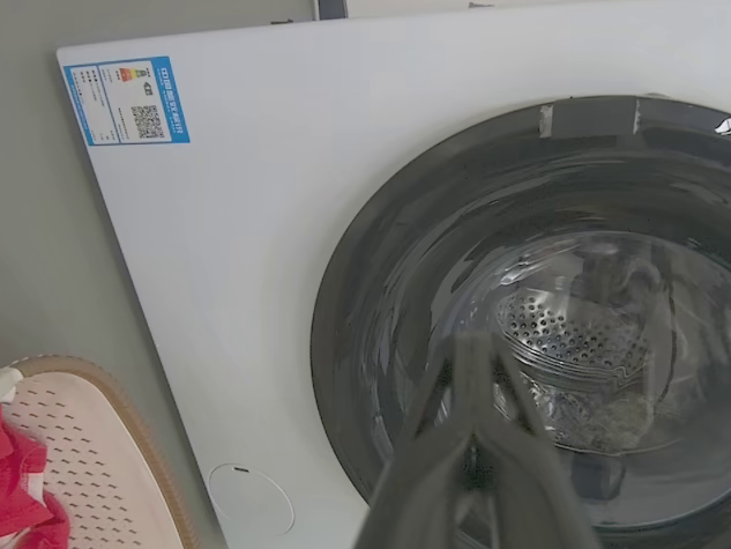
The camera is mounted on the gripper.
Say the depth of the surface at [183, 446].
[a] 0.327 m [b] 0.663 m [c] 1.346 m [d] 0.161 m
b
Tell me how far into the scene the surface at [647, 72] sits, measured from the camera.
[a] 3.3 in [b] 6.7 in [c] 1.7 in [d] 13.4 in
d
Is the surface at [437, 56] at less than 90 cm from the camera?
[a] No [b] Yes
b
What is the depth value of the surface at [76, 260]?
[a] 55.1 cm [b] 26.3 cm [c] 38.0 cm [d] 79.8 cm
a
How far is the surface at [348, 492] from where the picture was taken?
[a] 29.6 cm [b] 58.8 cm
b
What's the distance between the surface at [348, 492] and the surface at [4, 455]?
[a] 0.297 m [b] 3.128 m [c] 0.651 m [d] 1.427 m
a
